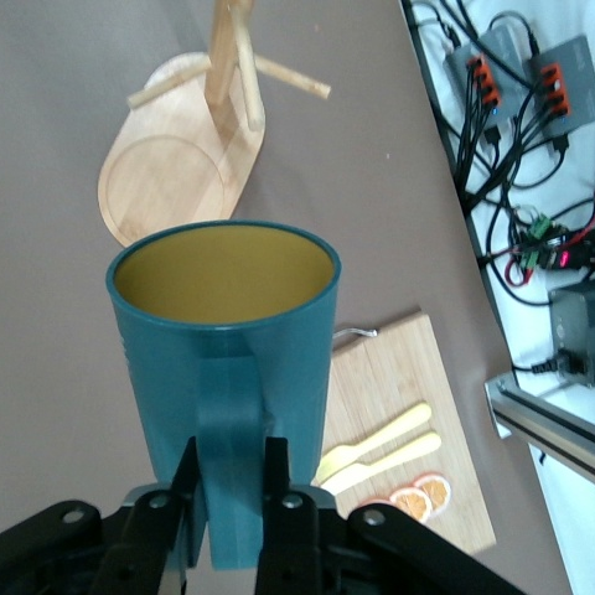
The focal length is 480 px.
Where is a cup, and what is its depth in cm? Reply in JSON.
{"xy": [222, 303], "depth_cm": 21.2}
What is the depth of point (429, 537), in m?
0.103
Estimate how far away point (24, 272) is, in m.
0.493
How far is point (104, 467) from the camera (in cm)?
53.8
